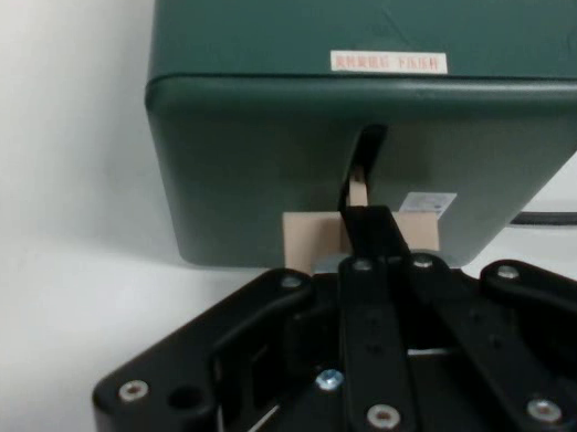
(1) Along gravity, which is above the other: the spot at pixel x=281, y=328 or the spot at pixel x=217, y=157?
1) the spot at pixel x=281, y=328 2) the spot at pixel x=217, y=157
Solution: 1) the spot at pixel x=281, y=328
